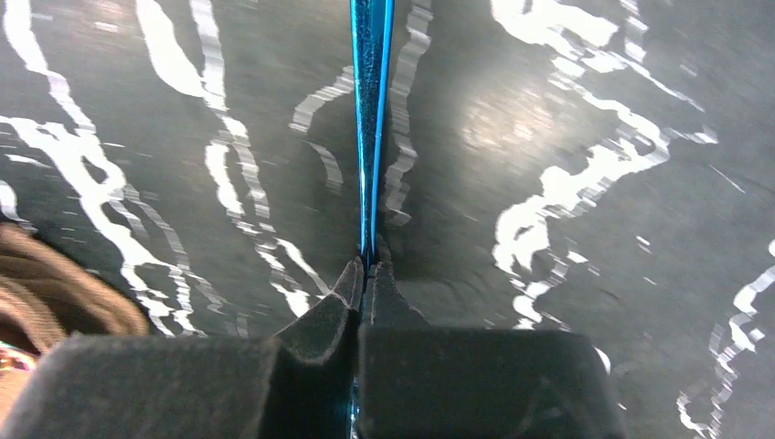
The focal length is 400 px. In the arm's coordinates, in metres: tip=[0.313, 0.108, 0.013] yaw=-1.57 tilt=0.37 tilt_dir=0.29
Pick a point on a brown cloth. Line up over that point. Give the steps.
Brown cloth: pixel (58, 302)
Going straight down, the gripper lands at: (368, 266)
Gap right in the image ≈ -0.127 m
Gap up in the image ≈ -0.018 m
Image right, in the arm's axes = (cos(yaw), sin(yaw)) = (cos(-1.57), sin(-1.57)) = (0.001, -1.000)
Image up, in the arm's axes = (-sin(yaw), cos(yaw)) = (1.000, 0.001)
Move = gap right · image right + gap up · image up = -0.127 · (0.001, -1.000) + (-0.018) · (1.000, 0.001) = (-0.018, 0.127) m
Target = tip + move = (0.313, 0.108) + (-0.018, 0.127) = (0.295, 0.235) m
Length of the move = √((-0.018)² + 0.127²) = 0.128 m
Already lined up (within 0.02 m)? 0.128 ≥ 0.02, so no
